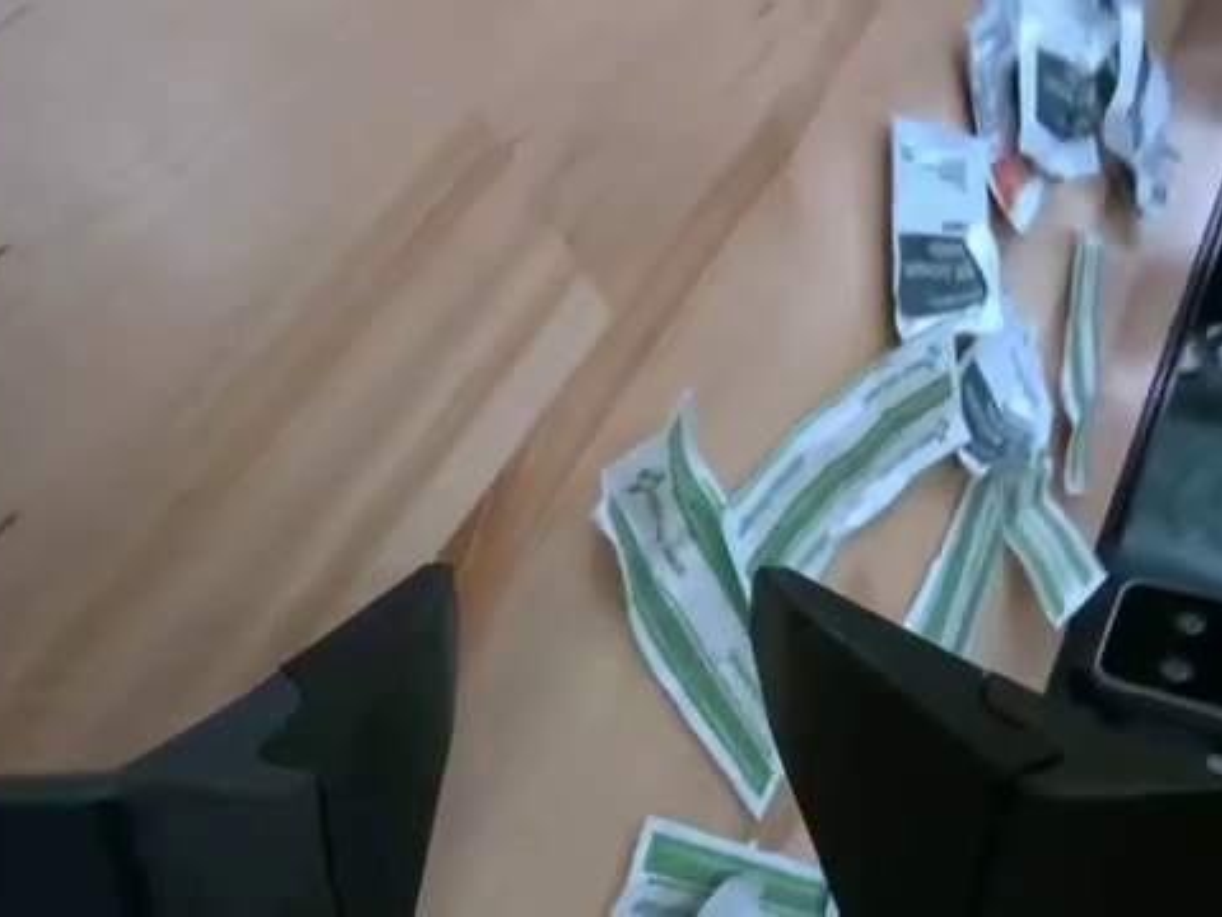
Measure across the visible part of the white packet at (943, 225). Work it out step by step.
Real span ≈ 4.9 cm
Edges: (940, 126), (948, 327)
Span in the image = sqrt((948 - 940)^2 + (327 - 126)^2) = 201 px
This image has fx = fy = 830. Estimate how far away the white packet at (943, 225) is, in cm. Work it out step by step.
Distance = focal length * real span / span in the image = 830 * 4.9 / 201 = 20.2 cm
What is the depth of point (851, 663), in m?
0.078
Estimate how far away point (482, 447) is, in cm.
12.0
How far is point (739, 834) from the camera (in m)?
0.165
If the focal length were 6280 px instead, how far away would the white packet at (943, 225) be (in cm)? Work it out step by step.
Distance = focal length * real span / span in the image = 6280 * 4.9 / 201 = 153.1 cm
